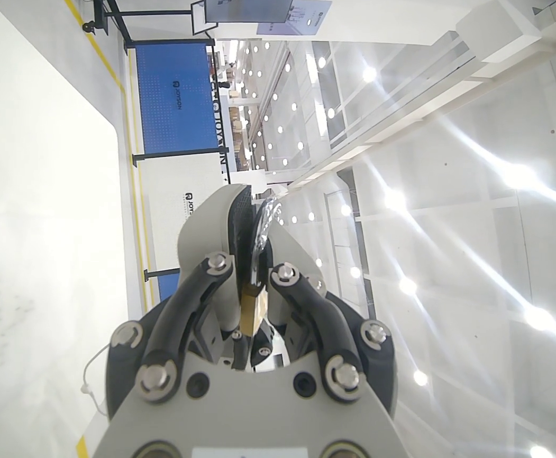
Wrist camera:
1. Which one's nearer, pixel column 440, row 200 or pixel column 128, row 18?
Pixel column 128, row 18.
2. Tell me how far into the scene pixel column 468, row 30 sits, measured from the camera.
~340 cm.
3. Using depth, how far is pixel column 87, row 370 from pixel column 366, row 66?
~754 cm.
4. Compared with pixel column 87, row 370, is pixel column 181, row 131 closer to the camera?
No.
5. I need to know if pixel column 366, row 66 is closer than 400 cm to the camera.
No.
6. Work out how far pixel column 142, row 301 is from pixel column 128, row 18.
~324 cm.
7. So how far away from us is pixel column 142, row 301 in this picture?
~279 cm.
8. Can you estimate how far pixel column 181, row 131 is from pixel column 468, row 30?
~433 cm.
